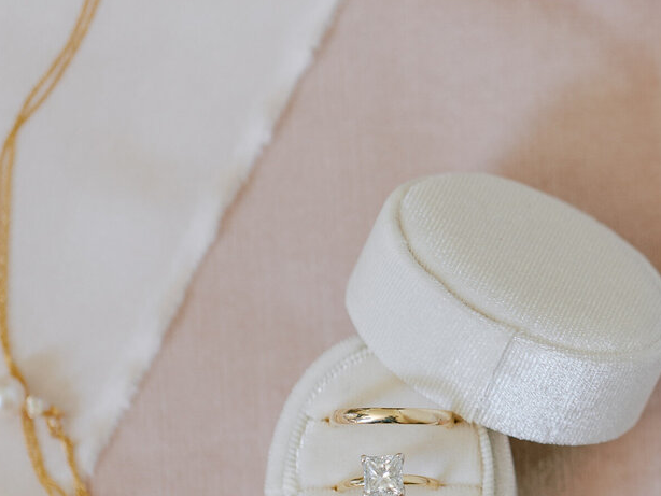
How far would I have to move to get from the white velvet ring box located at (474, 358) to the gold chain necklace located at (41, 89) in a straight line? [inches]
3.6

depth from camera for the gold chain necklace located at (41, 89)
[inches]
14.3

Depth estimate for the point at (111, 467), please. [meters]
0.360

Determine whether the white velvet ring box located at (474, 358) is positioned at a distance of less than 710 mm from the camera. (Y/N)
Y.

